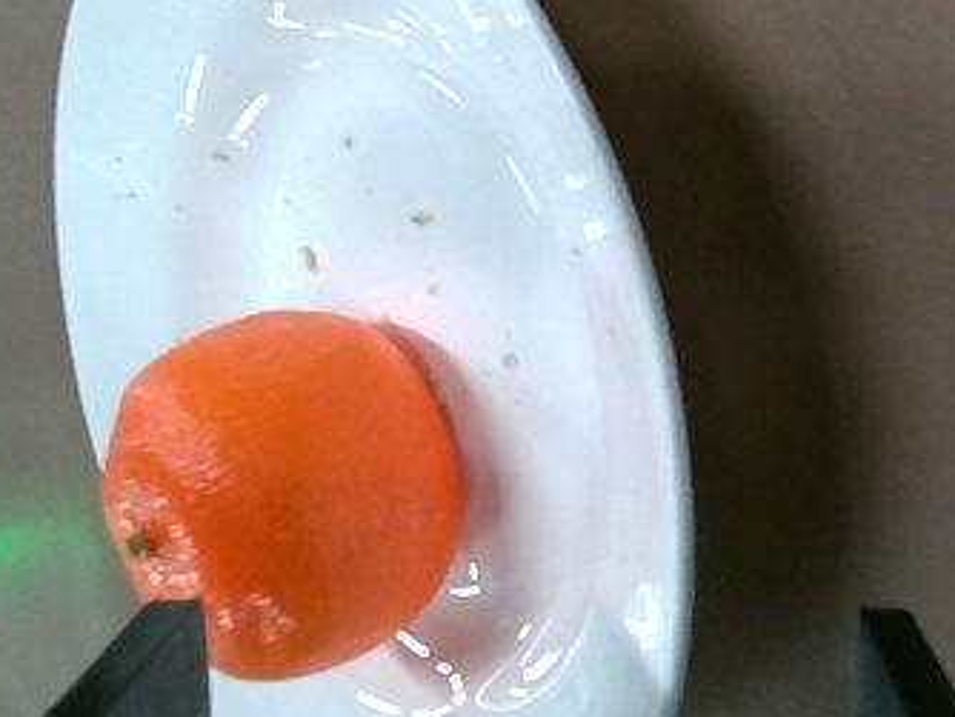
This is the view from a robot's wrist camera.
(1) What's the grasp width for the orange, in centimeters? Leave out the unit.
Solution: 6.9
(2) Work out how far the plate is from the camera's viewpoint. Report lengths in centimeters. Leave out the unit.
Solution: 25.0
